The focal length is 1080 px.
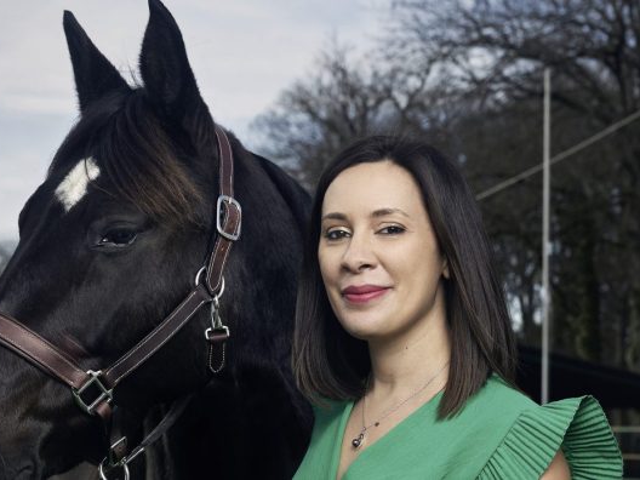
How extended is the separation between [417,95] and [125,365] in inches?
642

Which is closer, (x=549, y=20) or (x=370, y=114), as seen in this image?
(x=549, y=20)

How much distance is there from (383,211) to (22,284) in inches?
33.0

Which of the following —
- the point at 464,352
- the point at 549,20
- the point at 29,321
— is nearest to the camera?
the point at 464,352

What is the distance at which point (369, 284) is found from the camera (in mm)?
1906

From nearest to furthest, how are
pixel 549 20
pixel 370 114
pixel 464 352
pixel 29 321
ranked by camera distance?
pixel 464 352 → pixel 29 321 → pixel 549 20 → pixel 370 114

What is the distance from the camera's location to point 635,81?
61.6ft

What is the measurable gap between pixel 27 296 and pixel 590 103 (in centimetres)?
1779

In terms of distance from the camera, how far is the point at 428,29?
18.2 meters

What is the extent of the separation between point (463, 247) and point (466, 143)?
53.6 feet

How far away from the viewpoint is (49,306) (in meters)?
2.25

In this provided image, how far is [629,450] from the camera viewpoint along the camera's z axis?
16951 millimetres

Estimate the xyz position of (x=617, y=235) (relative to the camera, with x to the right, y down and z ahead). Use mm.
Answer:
(5264, -75, 19278)

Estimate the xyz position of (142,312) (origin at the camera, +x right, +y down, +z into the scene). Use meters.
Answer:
(-0.39, 0.16, 2.34)

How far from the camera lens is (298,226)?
2851 mm

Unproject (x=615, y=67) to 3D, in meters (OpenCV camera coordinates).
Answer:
(4.96, -2.91, 18.33)

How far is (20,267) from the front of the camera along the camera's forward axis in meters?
2.28

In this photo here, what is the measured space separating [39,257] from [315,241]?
0.60m

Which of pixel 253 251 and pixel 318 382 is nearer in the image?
pixel 318 382

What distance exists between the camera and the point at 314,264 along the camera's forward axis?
2173 mm

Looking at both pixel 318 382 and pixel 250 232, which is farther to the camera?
pixel 250 232

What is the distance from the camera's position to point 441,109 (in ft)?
57.7

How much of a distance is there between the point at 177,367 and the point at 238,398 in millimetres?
254
